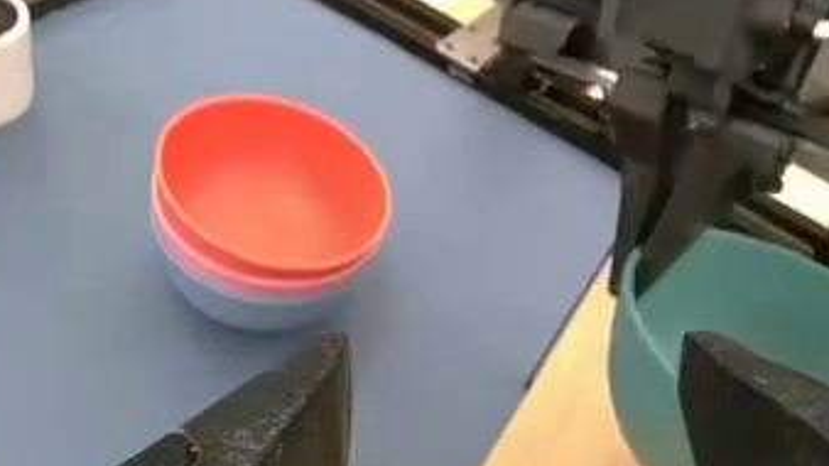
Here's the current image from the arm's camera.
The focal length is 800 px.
side shift to align with the light blue bowl seen at (251, 312): Left by 134 mm.
